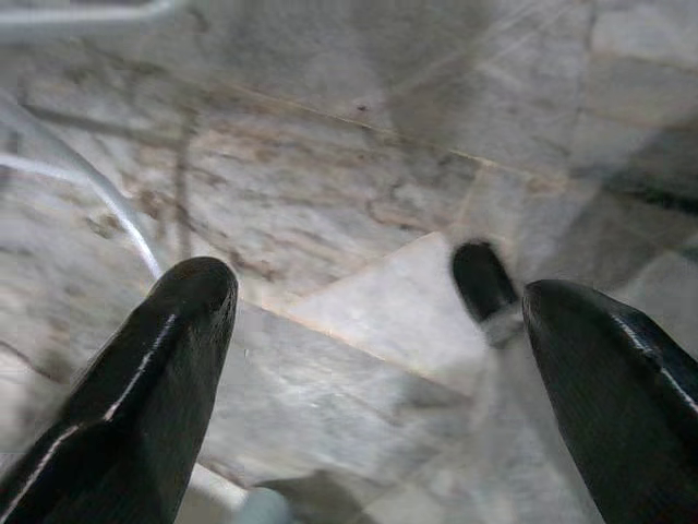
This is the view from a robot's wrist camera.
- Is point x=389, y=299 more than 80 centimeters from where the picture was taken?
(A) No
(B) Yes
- (A) No
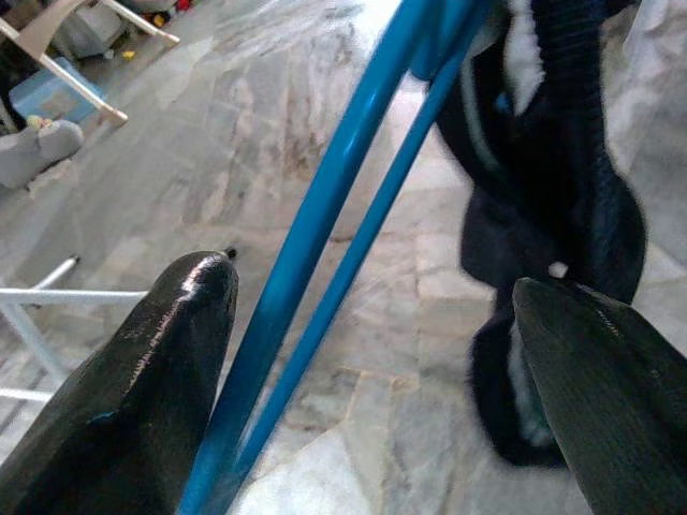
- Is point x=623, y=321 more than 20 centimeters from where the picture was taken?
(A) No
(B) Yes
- (A) No
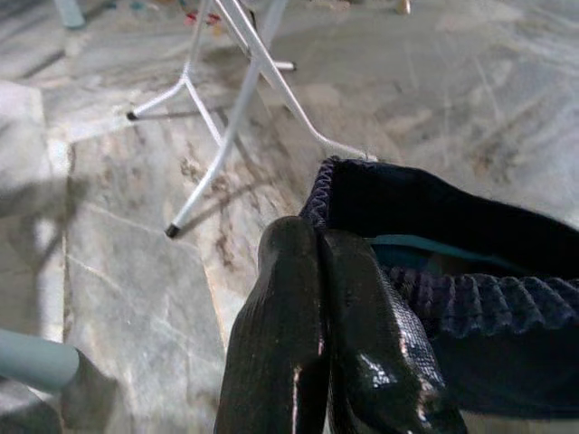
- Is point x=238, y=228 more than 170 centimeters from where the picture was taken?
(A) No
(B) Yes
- (A) No
